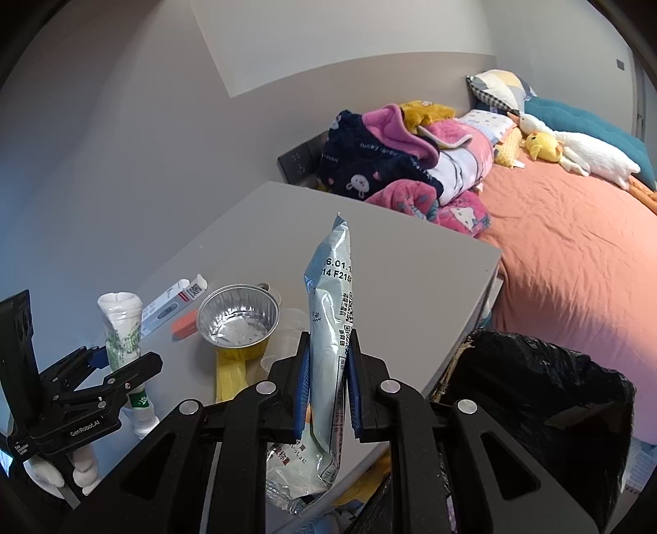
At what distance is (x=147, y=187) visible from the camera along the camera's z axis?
36.4cm

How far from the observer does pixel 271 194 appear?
1.605 feet

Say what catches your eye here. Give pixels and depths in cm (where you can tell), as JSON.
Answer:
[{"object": "silver-blue snack wrapper", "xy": [331, 312], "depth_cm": 10.6}, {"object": "clear plastic cup", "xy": [288, 341]}, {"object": "gold foil cup", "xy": [238, 325], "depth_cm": 25.3}, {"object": "yellow paper", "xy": [230, 378], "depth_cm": 21.1}, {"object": "black trash bag", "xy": [534, 411]}]

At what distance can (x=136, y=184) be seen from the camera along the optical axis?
344mm

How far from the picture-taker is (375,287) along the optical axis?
0.262 m

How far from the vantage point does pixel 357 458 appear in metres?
0.157

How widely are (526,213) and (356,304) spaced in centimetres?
74.0

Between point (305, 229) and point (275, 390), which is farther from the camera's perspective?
point (305, 229)

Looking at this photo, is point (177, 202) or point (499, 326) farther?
point (499, 326)

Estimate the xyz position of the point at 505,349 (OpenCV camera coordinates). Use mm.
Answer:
(232, 96, 262)

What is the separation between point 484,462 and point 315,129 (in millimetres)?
678

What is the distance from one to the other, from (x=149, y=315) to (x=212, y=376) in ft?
0.544

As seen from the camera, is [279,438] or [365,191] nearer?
[279,438]

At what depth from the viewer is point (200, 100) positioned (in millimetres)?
354

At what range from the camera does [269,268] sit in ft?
1.100

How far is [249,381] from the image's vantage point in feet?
0.749

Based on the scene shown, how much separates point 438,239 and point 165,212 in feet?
1.576

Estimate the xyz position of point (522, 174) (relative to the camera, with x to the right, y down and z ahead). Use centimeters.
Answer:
(78.8, -41.8, 74.2)
